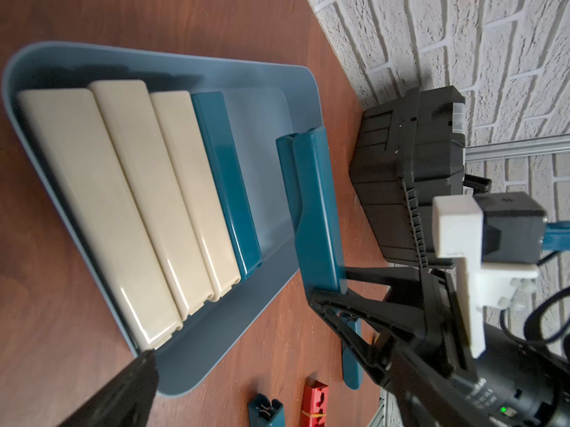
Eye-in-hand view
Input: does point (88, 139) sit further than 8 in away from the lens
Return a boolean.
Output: False
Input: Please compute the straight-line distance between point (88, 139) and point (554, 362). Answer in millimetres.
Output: Around 303 mm.
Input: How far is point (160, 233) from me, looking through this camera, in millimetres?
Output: Around 141 mm.
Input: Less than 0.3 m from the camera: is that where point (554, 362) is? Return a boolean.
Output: True
